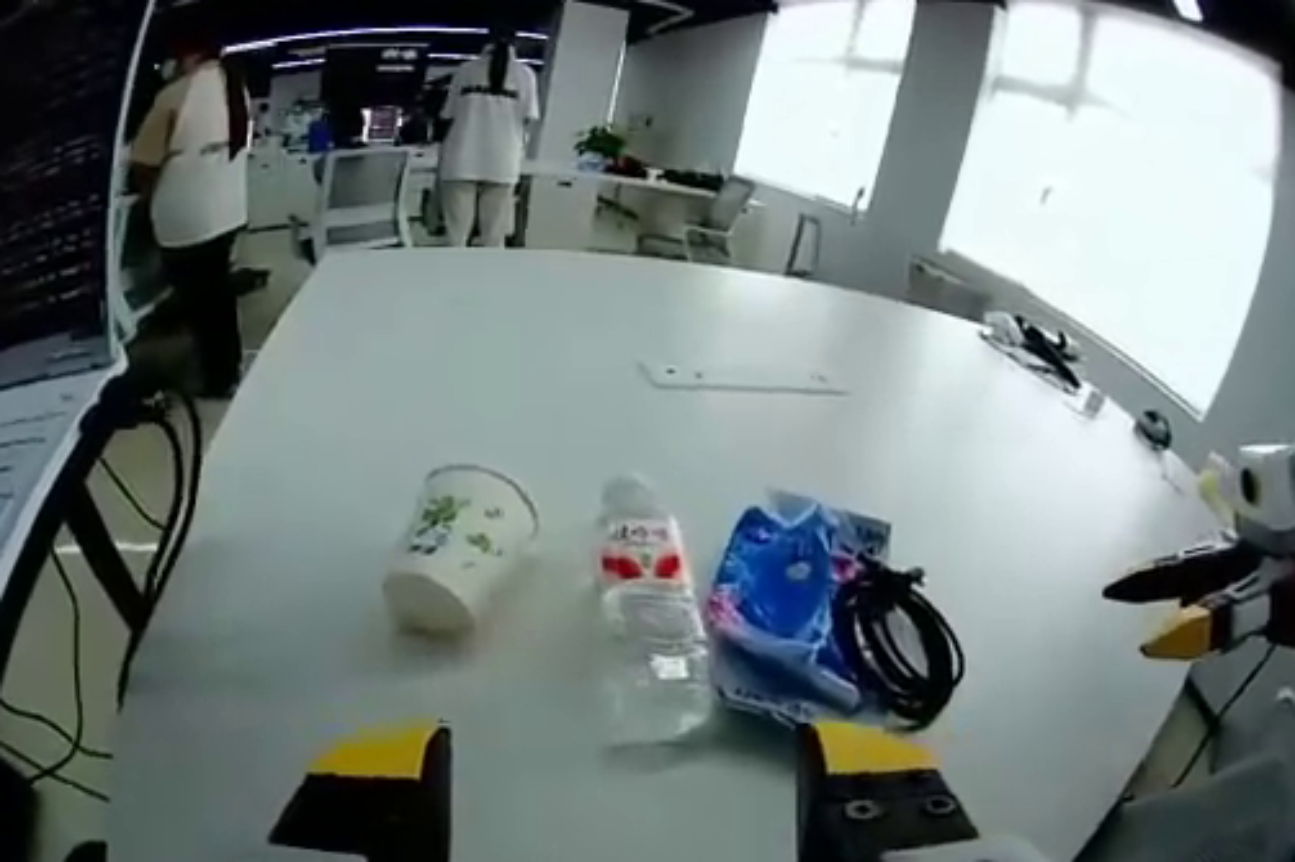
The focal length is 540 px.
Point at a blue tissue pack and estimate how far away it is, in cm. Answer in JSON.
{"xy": [794, 549], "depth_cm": 35.4}
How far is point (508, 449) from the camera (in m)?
0.436
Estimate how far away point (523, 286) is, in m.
0.788
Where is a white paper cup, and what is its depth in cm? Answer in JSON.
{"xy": [472, 528], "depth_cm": 27.0}
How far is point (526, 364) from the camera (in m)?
0.568
